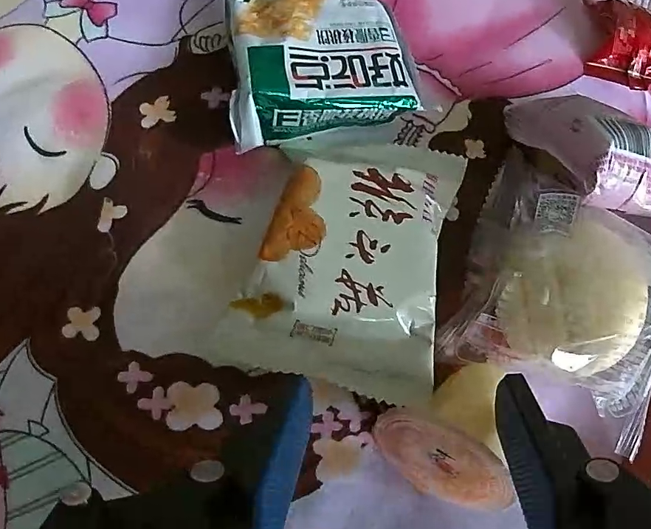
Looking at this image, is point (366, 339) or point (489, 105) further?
point (489, 105)

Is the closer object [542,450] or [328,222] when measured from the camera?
[542,450]

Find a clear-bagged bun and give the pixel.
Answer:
(579, 308)

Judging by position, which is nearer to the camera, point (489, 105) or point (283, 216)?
point (283, 216)

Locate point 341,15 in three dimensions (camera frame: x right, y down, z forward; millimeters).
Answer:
(3, -88, 143)

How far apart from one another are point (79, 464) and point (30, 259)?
0.065 m

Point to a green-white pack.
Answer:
(322,73)

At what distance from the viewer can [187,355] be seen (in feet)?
0.430

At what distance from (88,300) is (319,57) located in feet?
0.350

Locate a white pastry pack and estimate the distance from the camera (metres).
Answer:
(350, 271), 0.130 metres

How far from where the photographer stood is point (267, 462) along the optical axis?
8.3 cm

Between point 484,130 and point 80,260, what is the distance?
160mm

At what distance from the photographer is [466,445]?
109 millimetres

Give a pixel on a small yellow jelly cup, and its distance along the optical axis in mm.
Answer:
(446, 448), 113 mm

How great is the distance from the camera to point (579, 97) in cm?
15.1

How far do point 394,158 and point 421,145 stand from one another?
0.023 meters

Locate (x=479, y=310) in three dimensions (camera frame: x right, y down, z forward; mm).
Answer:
(48, 15, 137)

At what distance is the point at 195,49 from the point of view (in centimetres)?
15.2

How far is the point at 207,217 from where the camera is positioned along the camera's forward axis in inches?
5.66

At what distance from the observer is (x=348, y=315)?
0.128 metres

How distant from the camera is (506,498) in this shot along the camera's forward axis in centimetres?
11.5
